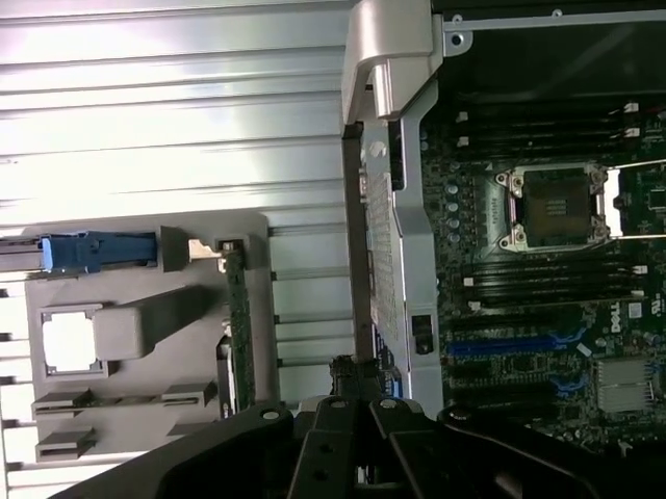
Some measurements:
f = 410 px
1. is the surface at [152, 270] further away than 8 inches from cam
yes
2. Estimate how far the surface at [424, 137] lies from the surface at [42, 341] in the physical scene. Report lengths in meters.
0.377 meters
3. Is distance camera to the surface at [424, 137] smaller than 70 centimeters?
yes
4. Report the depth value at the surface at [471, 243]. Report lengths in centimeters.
35.1 centimeters
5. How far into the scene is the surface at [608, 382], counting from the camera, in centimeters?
35.2 centimeters
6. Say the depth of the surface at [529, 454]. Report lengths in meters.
0.084 meters
